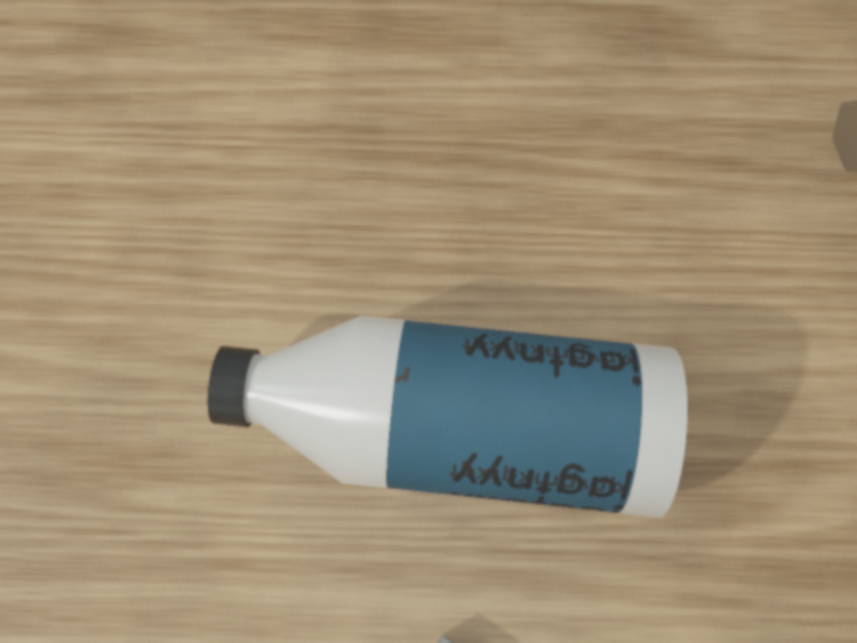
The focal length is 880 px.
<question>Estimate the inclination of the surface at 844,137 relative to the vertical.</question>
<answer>0°.</answer>
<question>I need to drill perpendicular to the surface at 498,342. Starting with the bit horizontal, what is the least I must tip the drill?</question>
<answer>48°.</answer>
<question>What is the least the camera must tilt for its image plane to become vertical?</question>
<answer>71°.</answer>
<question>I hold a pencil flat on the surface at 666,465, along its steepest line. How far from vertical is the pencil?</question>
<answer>56°.</answer>
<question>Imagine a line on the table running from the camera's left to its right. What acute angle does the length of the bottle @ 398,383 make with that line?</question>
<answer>6°.</answer>
